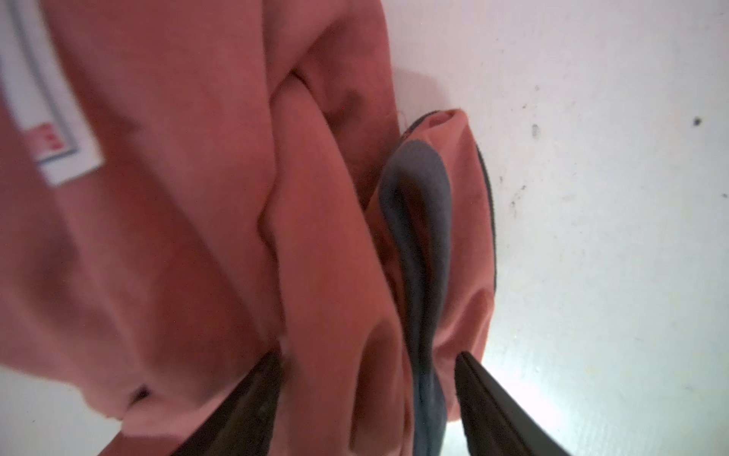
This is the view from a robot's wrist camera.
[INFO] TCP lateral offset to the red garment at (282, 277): 23 millimeters to the left
